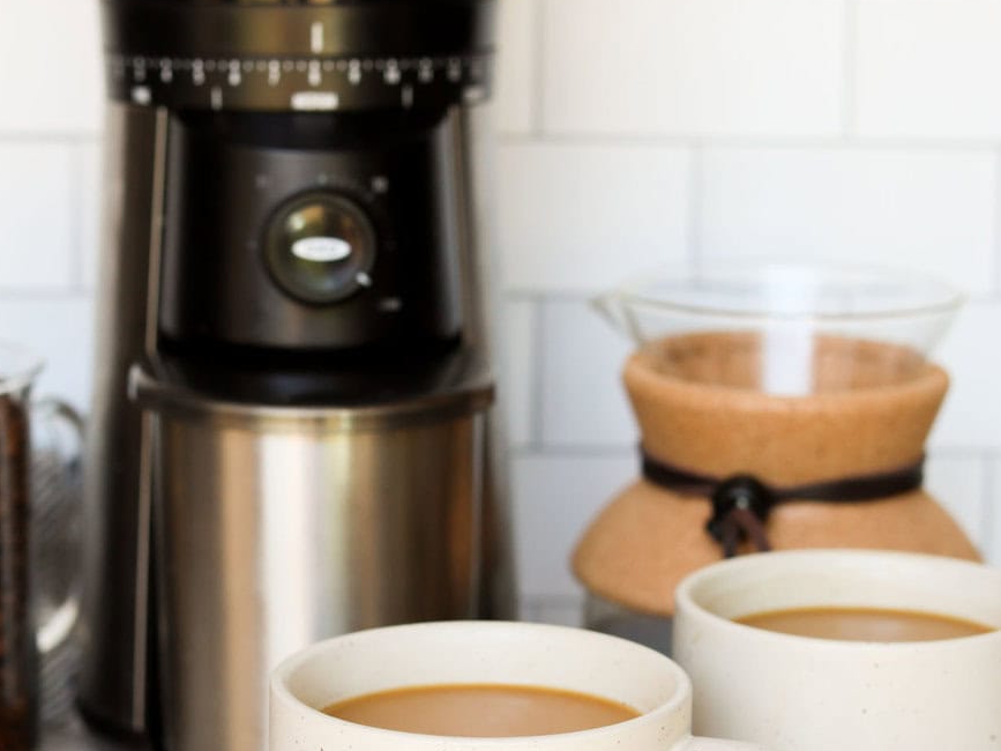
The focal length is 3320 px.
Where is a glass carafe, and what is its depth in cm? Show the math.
Position in the image: (769, 425)
Edges: (580, 578), (943, 283)
Size in the image = sqrt((943 - 580)**2 + (578 - 283)**2) = 468 px
Real size ~ 15.3 cm
Distance = focal length * real size / size in the image = 3320 * 15.3 / 468 = 108.5 cm
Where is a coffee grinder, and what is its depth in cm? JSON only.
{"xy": [282, 175], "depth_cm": 104.0}
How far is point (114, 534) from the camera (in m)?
1.099
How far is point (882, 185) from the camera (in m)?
1.285
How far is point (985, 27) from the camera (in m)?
1.272
